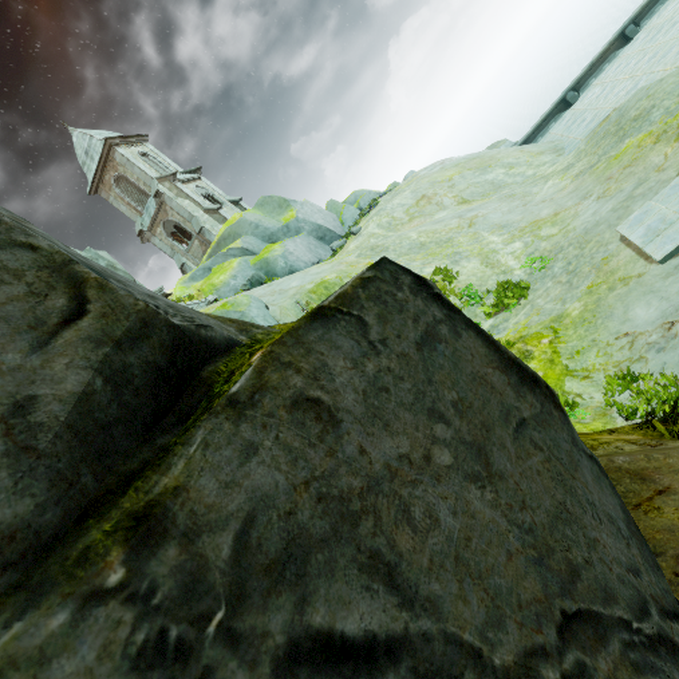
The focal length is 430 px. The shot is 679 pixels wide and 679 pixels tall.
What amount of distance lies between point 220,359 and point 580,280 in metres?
10.4

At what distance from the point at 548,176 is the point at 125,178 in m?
34.2

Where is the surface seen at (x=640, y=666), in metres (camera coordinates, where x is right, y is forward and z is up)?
(0.82, 1.26, -0.90)

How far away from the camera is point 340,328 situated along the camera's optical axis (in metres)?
1.41

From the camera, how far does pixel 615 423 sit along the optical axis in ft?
20.9

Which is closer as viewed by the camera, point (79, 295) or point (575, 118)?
point (79, 295)

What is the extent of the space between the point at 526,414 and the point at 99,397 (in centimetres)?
149

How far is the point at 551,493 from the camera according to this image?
1.50 m

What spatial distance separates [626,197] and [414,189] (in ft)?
47.7

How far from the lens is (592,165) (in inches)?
575

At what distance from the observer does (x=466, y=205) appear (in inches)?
808

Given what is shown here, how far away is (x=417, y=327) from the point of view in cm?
158

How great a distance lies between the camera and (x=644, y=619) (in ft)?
4.49

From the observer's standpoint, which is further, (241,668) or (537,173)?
(537,173)

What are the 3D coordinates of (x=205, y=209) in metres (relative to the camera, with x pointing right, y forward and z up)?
(-11.64, 36.12, 11.25)

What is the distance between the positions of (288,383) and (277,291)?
1663cm

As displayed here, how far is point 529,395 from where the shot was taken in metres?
1.81

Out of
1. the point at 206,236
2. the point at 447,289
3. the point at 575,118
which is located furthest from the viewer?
the point at 206,236

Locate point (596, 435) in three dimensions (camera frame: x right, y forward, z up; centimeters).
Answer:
(282, 497, -106)

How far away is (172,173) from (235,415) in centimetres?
3969

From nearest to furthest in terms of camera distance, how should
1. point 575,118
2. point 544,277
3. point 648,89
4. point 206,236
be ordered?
point 544,277, point 648,89, point 575,118, point 206,236

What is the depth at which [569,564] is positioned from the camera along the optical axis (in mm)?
1340

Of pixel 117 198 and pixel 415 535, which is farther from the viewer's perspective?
pixel 117 198
